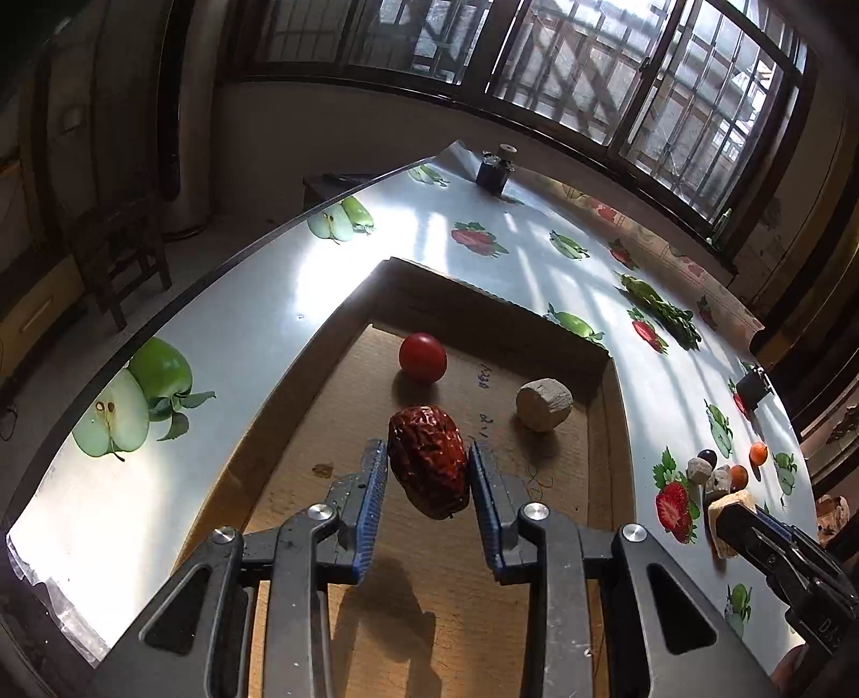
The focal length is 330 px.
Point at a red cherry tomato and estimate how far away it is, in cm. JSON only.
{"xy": [423, 357], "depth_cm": 20.7}
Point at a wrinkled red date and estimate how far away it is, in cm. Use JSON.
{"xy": [428, 467], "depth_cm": 11.0}
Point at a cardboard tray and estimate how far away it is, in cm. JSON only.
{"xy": [601, 430], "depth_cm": 22.2}
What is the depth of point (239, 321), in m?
0.20
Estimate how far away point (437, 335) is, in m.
0.25
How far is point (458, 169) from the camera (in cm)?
55.9
